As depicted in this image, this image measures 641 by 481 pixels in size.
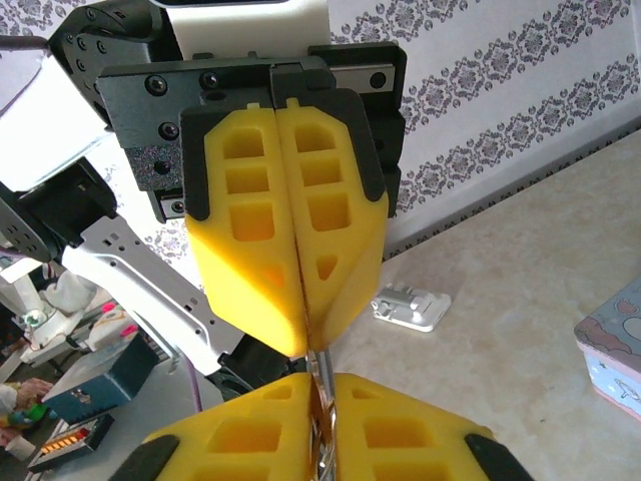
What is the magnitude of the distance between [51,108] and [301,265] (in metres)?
0.26

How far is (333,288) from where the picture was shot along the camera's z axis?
89mm

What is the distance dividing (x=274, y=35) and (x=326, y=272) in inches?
3.83

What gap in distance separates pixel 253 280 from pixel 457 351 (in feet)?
1.45

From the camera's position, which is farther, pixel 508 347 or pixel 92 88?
pixel 508 347

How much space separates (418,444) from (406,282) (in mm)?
574

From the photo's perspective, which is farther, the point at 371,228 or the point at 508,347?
the point at 508,347

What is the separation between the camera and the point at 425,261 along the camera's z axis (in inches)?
25.67

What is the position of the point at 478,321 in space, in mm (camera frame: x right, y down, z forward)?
(197, 102, 494)

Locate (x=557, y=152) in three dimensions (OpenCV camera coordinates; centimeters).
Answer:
(44.1, -16.4, 72.8)

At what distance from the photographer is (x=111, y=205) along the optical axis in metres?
0.41

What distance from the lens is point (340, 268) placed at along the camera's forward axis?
0.09 metres

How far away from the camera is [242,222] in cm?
9.9

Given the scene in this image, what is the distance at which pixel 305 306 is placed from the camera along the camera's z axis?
0.09 m

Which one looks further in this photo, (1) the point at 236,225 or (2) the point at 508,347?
(2) the point at 508,347

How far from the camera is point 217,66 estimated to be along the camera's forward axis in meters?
0.12

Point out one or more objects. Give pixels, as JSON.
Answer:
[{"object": "key", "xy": [322, 401]}]

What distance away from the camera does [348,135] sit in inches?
4.27
